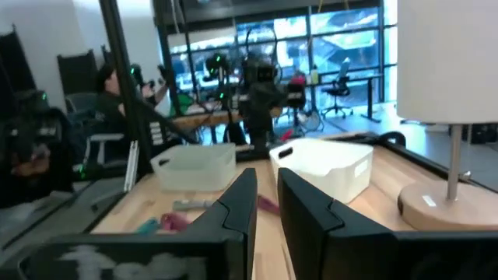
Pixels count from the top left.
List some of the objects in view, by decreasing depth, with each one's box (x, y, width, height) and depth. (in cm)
black office chair: [322, 76, 31, 43], 451.2 cm
black office chair: [57, 49, 41, 47], 321.4 cm
white plastic bin: [150, 144, 86, 47], 72.4 cm
pink object: [161, 213, 30, 18], 47.3 cm
teal object: [136, 218, 24, 17], 46.2 cm
white plastic bin: [270, 138, 103, 65], 45.0 cm
white table lamp: [398, 0, 100, 230], 30.3 cm

